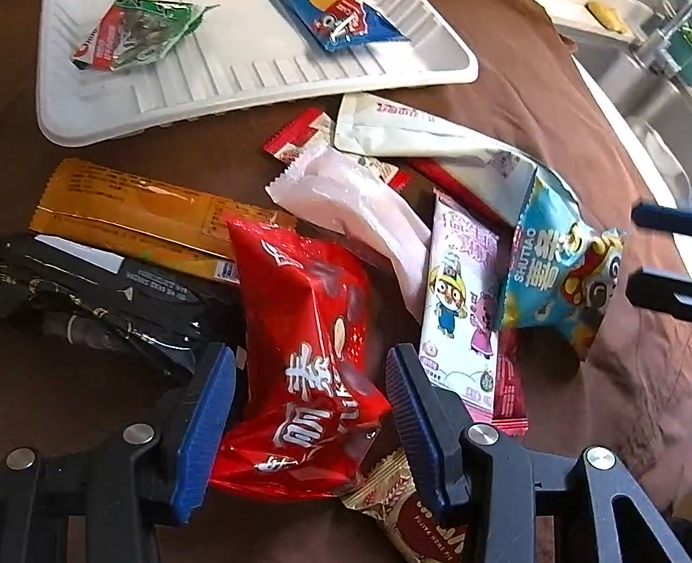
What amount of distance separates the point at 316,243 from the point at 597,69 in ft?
2.68

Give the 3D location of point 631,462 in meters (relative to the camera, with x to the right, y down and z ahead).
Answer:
(0.205, 0.131, 0.222)

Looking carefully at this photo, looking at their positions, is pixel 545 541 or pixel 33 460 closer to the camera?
pixel 33 460

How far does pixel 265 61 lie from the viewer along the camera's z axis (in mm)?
237

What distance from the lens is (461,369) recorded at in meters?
0.18

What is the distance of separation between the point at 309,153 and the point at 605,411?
0.813 feet

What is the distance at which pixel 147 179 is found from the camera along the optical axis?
0.18 m

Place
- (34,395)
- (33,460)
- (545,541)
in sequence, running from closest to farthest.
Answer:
1. (33,460)
2. (34,395)
3. (545,541)

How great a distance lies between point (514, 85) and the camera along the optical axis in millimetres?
318

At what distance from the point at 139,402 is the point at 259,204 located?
113 mm

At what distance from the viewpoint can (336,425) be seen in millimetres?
136

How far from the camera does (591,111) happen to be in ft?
1.17

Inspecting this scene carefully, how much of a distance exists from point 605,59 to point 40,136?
90.8 centimetres

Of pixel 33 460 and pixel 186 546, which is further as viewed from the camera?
pixel 186 546

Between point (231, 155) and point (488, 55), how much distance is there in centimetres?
26.3

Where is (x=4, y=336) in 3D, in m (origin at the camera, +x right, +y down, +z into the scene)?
(-0.158, 0.029, 0.143)

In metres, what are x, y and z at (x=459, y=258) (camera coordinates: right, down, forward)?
(0.058, -0.011, 0.205)

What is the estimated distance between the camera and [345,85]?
21.7cm

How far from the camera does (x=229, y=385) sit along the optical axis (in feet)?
0.35

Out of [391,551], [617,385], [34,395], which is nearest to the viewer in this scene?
[34,395]

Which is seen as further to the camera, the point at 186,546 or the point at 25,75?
the point at 25,75

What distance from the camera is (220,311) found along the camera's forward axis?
162mm

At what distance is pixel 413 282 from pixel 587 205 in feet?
0.67
